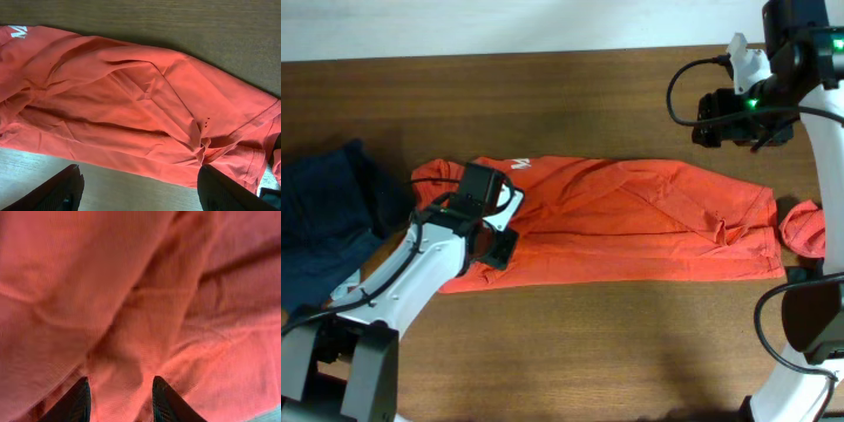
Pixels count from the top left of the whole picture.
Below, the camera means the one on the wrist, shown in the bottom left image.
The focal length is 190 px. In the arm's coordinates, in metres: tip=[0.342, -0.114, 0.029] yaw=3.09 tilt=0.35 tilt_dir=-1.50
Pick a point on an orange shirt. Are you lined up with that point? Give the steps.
Orange shirt: pixel (109, 300)
Where the gripper would land: (122, 372)
Offset right in the image: about -0.007 m
Offset up in the image: about 0.042 m
Image right, in the arm's axes = (cos(yaw), sin(yaw)) = (cos(3.09), sin(3.09)) = (-0.999, 0.052)
Image up, in the arm's axes = (-sin(yaw), cos(yaw)) = (-0.052, -0.999)
Move = offset right * image right + offset up * image up = -0.007 * (-0.999, 0.052) + 0.042 * (-0.052, -0.999) = (0.005, -0.042) m
New position = tip + move = (0.342, -0.114) + (0.005, -0.042) = (0.347, -0.156) m
Distance to move = sqrt(0.005^2 + (-0.042)^2) = 0.042 m
Lined up (within 0.02 m)? 0.042 >= 0.02, so no
